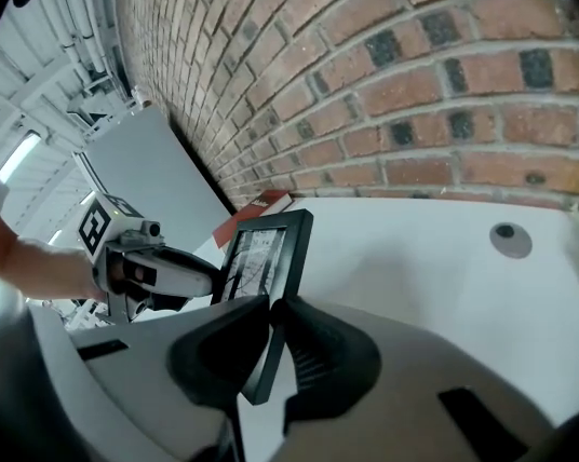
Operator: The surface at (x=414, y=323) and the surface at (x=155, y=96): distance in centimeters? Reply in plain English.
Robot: 159.0cm
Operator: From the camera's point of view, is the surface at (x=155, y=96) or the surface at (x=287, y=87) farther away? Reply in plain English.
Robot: The surface at (x=155, y=96) is farther.
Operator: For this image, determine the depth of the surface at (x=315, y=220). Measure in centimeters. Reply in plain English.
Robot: The surface at (x=315, y=220) sits about 34.7cm away.
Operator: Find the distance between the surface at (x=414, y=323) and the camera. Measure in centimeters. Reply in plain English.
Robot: Around 12.8cm.
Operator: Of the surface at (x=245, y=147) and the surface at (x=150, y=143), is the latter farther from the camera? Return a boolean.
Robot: true
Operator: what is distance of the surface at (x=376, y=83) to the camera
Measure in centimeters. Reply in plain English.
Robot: Depth: 16.0cm.
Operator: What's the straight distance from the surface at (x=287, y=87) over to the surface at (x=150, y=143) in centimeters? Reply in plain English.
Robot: Around 87.5cm.
